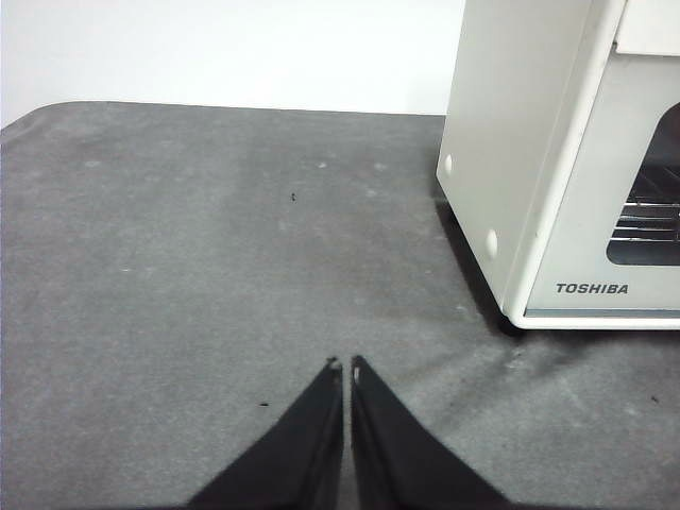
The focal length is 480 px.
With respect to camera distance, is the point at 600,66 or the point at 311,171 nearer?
the point at 600,66

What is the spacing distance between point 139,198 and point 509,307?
338mm

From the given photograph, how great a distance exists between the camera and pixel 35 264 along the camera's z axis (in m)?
0.349

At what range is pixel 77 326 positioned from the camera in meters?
0.297

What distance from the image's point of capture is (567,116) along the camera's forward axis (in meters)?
0.216

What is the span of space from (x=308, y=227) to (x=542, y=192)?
0.219 metres

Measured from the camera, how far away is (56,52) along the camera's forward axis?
63.5 cm

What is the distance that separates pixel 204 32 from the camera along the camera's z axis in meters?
0.633

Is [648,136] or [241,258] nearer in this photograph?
[648,136]

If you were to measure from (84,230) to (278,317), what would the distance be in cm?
19.4

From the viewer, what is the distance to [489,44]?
0.312 meters

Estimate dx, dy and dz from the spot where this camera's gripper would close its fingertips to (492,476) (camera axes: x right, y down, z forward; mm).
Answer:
(67, 75, 106)

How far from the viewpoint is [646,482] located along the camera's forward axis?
0.230 meters

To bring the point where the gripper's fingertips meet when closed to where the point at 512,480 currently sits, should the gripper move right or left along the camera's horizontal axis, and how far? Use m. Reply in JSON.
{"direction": "right", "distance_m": 0.076}

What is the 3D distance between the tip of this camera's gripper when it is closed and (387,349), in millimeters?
177

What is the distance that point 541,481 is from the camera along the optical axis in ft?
0.747

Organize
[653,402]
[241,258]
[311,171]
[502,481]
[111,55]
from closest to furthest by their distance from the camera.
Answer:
[502,481] < [653,402] < [241,258] < [311,171] < [111,55]

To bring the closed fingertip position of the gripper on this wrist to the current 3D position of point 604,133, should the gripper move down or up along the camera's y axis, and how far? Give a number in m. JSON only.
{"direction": "up", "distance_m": 0.084}

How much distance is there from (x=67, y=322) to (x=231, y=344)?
10.4 cm

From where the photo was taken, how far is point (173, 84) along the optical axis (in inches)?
26.33

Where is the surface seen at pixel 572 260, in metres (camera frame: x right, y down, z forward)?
(0.119, 0.003, 0.258)

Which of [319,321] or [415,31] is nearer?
[319,321]

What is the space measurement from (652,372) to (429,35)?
0.519 meters

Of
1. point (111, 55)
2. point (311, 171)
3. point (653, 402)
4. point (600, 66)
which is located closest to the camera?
point (600, 66)

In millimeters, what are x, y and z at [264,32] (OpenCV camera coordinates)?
(-110, -294, 638)

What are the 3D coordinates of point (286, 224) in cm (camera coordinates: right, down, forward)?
(-5.4, -2.7, 41.8)

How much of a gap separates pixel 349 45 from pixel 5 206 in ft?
1.474
